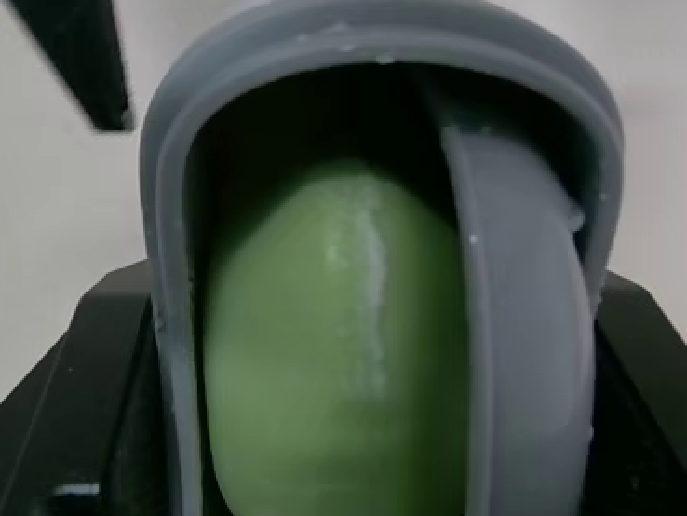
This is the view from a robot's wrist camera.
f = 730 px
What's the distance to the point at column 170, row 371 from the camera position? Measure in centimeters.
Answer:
6.3 centimeters or so.
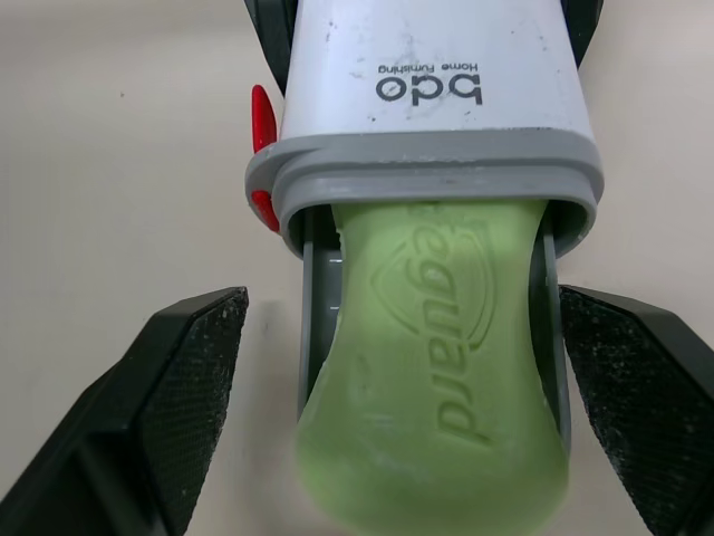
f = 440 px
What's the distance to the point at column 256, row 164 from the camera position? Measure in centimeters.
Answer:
8.8 centimeters or so.
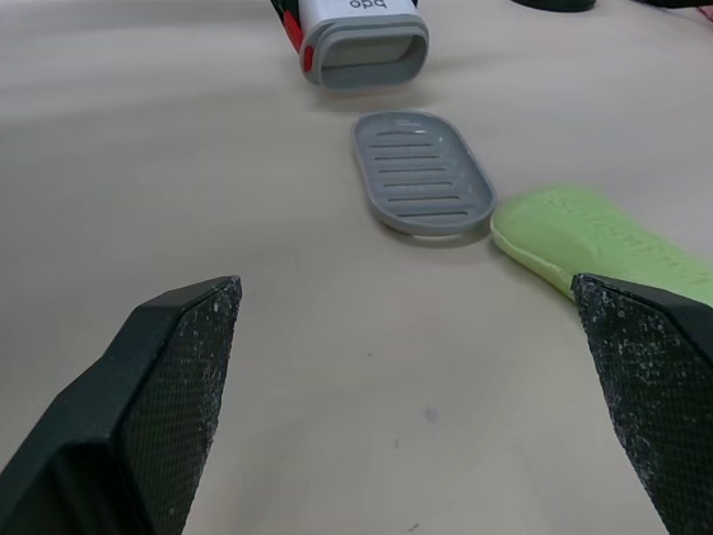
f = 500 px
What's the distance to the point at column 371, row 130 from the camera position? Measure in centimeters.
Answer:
24.6 centimeters or so.
